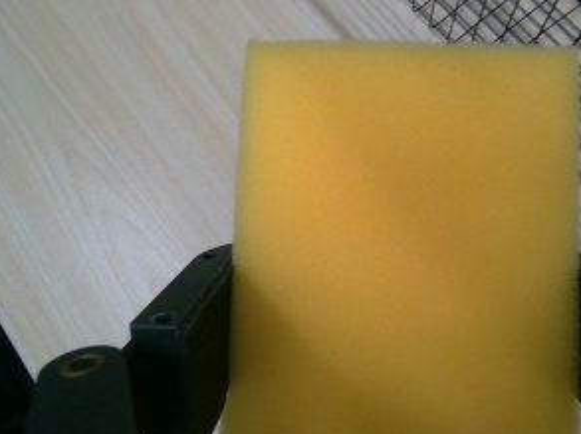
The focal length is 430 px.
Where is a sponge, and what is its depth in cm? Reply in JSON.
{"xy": [407, 258], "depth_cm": 8.1}
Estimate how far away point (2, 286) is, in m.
0.206
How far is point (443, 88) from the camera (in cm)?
8.2
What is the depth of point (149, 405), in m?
0.067
